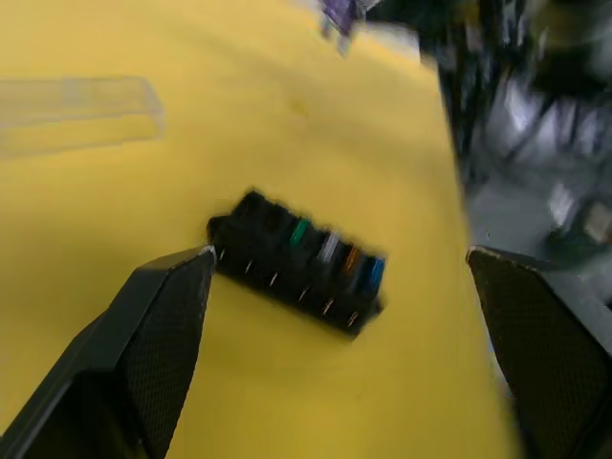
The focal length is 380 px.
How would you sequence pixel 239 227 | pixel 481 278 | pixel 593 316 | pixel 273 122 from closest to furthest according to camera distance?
pixel 593 316, pixel 481 278, pixel 239 227, pixel 273 122

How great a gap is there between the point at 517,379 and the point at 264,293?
0.457 feet

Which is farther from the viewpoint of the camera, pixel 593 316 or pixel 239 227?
pixel 239 227

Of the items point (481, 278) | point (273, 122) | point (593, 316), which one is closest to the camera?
point (593, 316)

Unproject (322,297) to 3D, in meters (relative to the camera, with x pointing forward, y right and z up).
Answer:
(0.190, 0.009, -0.035)

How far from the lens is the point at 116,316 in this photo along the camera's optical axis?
63mm

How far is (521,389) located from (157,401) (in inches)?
2.75

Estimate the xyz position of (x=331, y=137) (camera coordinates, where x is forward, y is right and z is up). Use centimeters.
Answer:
(32.4, 2.2, 7.8)

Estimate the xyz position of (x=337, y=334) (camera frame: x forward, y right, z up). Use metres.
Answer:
(0.201, 0.017, -0.057)

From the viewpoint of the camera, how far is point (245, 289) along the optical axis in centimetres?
19.9

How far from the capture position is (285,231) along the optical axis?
194 millimetres

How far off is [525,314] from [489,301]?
0.62 inches

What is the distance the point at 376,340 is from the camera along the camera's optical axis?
0.680 ft

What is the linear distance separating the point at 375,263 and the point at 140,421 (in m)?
0.152

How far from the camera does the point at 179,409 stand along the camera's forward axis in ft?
0.247

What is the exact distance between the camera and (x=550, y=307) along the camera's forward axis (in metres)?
0.067

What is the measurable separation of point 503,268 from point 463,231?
238mm

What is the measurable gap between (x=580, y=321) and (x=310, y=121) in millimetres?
289

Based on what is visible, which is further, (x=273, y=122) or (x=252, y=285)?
(x=273, y=122)

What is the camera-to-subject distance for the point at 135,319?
6.2 centimetres

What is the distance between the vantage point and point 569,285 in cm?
7.0

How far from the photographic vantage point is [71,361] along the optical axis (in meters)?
0.057

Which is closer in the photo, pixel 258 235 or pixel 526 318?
pixel 526 318
